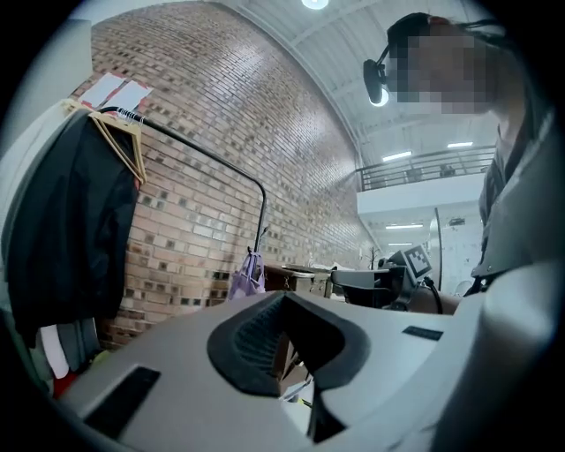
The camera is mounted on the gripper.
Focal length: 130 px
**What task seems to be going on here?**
It isn't clear, but a person is close to the gripper near a rack of hanging clothes, perhaps getting ready to handle them.

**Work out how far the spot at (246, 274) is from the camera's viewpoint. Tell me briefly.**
Approximately 2.2 ft.

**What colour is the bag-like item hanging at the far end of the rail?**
It is purple.

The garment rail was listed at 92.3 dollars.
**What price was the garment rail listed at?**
92.3 dollars

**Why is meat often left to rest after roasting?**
Resting lets the juices settle back into the meat so that fewer run out when it is cut.

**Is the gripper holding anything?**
No, it doesn't appear to be holding anything.

